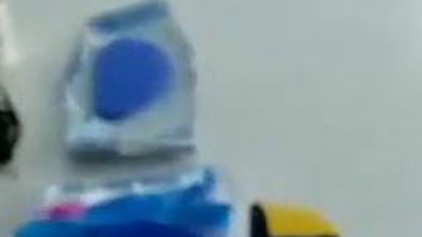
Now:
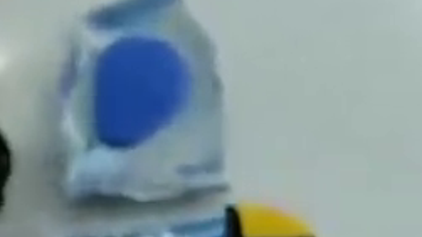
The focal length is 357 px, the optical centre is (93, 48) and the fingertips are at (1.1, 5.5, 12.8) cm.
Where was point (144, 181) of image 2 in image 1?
[129, 143]
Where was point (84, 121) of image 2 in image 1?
[84, 100]
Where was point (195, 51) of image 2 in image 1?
[178, 52]
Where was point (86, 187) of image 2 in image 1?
[83, 147]
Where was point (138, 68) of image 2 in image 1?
[130, 62]
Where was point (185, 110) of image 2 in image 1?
[166, 94]
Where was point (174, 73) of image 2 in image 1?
[158, 66]
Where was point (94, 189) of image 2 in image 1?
[89, 149]
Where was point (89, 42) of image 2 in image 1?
[90, 42]
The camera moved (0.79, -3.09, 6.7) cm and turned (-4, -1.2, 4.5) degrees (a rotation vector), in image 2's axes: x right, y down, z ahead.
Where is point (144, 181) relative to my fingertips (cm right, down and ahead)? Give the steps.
Same point in image 1: (129, 143)
Lens distortion: too large to triangulate
Depth: about 21.7 cm
Right of the camera: about 3.3 cm
Down from the camera: about 8.6 cm
Offset = (right, down, depth) - fingertips = (3.3, 8.6, 21.7) - (1.1, 5.5, 12.8) = (2.2, 3.1, 8.9) cm
Is that point where the fingertips would close? no
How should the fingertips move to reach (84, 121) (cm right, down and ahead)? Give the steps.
Same point in image 1: (84, 100)
Lens distortion: small
Without the rotation = (84, 100) rotated by (4, 1.2, -4.5) degrees = (95, 75)
Disparity in y = 75 - 121 = -46 px
Pixels from centre = 75 - 48 = 27 px
Depth = (focal length * move down - pixels from centre * move ahead) / disparity = (357 * (-3.09) - 27 * 6.7) / (-46) = (-1103.13 - 180.9) / (-46) = -1284.03 / (-46) = 27.9 cm
Right of the camera = (x - centre x) * depth / focal length = (84 - 93) * 27.9 / 357 = -0.7 cm
Down from the camera = (y - centre y) * depth / focal length = (121 - 48) * 27.9 / 357 = 5.7 cm
Offset = (right, down, depth) - fingertips = (-0.7, 5.7, 27.9) - (1.1, 5.5, 12.8) = (-1.8, 0.2, 15.1) cm
Is that point where the fingertips would close? no
